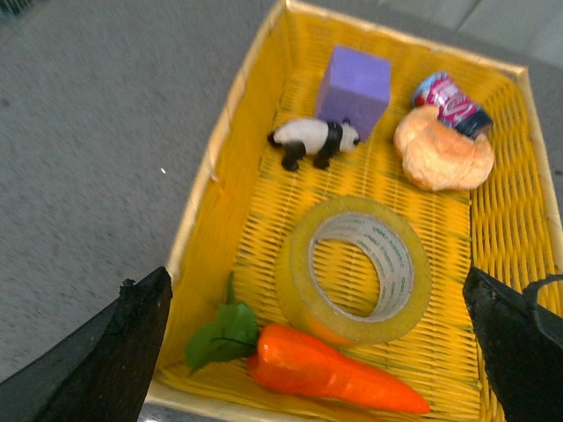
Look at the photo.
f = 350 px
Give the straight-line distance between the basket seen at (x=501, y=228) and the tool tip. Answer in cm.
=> around 29.0 centimetres
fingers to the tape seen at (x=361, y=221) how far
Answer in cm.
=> around 18.5 centimetres
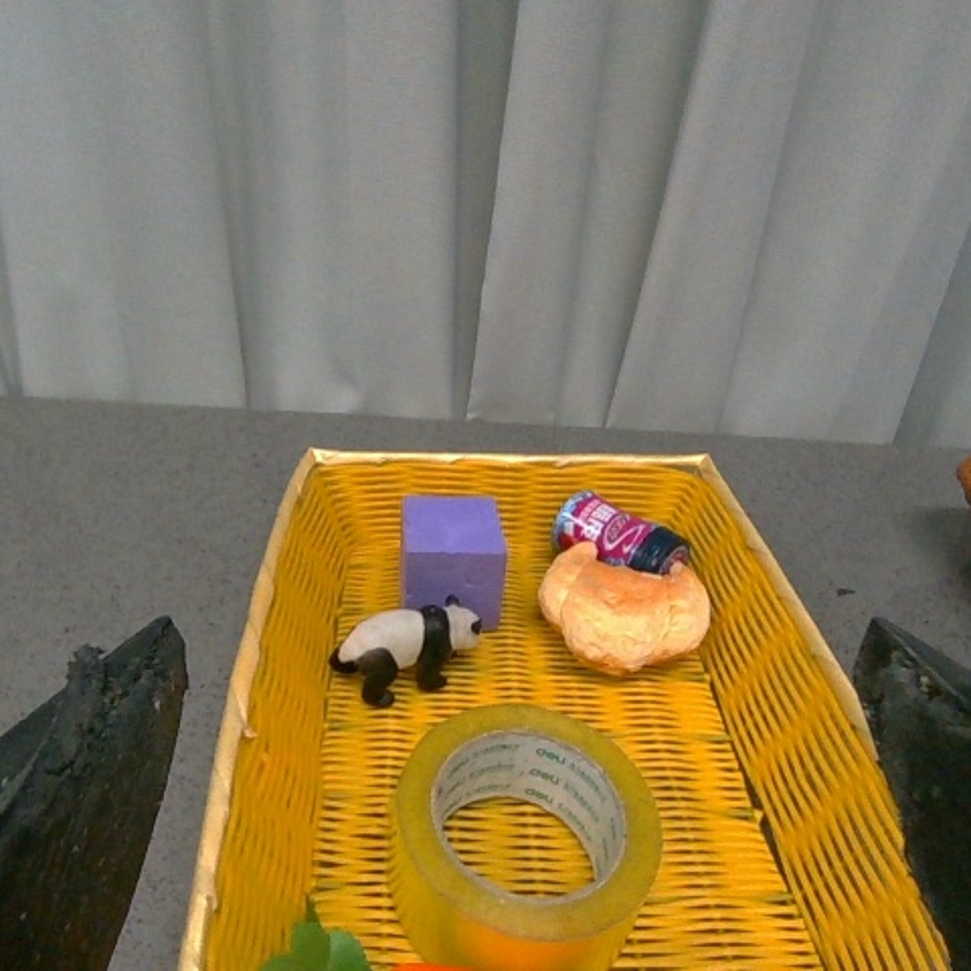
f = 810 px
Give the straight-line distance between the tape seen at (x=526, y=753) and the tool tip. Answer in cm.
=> around 29.0 centimetres
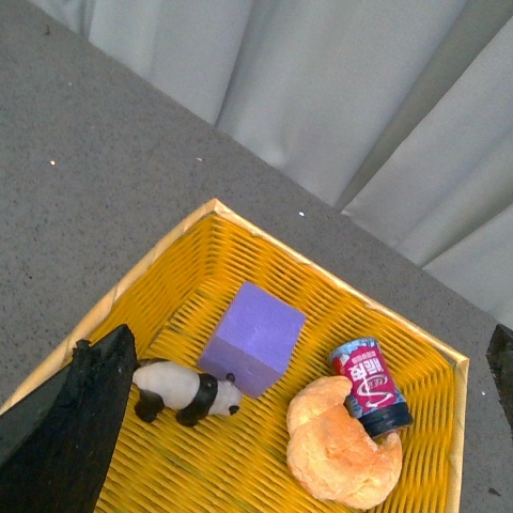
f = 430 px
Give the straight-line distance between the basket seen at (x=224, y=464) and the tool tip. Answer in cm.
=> around 25.6 centimetres
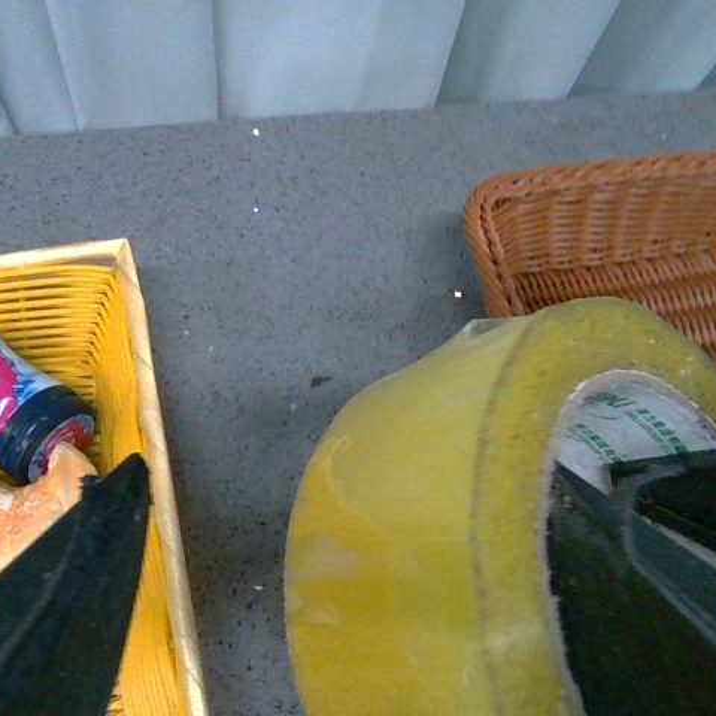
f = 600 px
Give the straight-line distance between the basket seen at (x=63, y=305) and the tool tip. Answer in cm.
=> around 24.1 centimetres
